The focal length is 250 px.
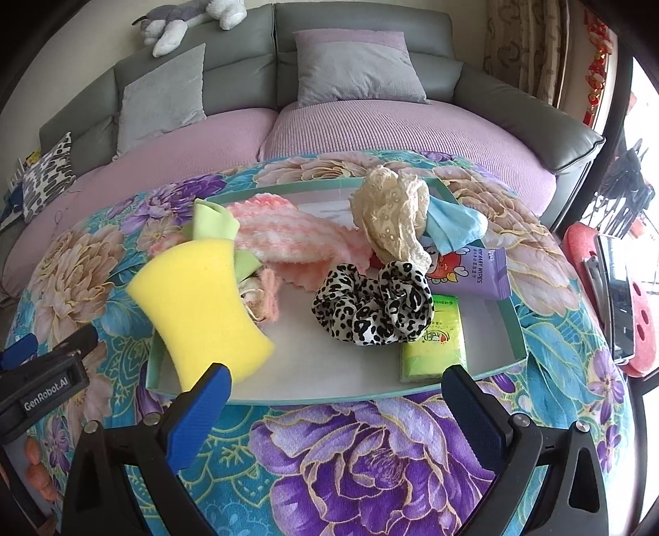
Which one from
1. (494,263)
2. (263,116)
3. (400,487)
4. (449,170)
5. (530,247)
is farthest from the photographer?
(263,116)

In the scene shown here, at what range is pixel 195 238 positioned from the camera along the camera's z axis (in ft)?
0.549

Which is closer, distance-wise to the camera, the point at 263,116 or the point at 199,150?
the point at 199,150

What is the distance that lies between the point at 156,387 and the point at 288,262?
0.509ft

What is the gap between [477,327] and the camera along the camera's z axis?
189 millimetres

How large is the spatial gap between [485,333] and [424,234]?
101mm

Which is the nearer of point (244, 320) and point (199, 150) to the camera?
point (244, 320)

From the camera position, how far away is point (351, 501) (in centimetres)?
12.8

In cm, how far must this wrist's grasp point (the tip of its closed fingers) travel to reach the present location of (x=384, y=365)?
6.7

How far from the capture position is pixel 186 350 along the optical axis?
13.7 centimetres

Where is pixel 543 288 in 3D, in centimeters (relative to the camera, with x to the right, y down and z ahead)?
(21.4, -0.3, 19.4)

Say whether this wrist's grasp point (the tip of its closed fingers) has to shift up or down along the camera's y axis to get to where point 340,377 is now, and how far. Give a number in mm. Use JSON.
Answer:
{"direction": "down", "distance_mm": 27}

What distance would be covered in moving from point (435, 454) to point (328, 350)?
11.5 centimetres

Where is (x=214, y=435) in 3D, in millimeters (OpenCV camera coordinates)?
(-91, 109, 155)

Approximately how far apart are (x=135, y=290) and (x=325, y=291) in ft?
0.420

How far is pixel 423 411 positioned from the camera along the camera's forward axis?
0.530 feet

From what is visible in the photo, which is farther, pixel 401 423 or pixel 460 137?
pixel 460 137

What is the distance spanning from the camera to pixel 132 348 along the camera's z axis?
19.5 cm

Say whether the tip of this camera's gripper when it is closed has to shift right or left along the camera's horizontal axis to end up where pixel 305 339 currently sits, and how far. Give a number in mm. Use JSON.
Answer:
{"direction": "left", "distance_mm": 24}

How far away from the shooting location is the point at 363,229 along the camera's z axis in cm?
20.4

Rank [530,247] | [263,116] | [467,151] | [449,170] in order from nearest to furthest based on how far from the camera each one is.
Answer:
1. [530,247]
2. [449,170]
3. [467,151]
4. [263,116]

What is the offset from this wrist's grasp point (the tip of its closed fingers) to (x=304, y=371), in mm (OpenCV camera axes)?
(-23, 24, 54)

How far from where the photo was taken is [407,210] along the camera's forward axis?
0.145m

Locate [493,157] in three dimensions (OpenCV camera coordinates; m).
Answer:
(0.375, -0.314, 0.448)

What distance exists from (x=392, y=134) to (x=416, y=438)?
526mm

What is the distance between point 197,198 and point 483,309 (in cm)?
40.0

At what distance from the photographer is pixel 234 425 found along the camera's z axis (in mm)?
160
